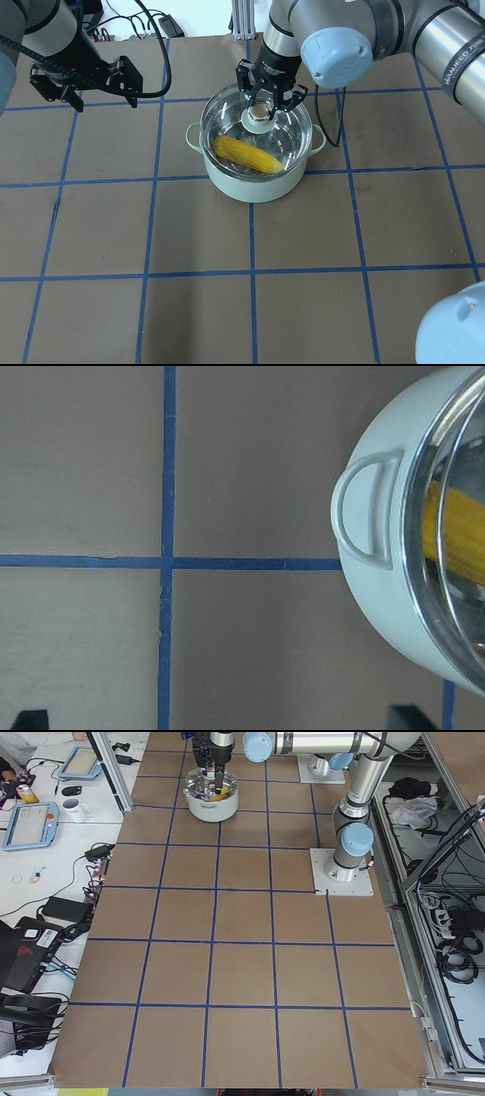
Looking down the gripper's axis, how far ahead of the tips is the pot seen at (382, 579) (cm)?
19.5

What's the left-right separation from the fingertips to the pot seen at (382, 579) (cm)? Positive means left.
-12.4

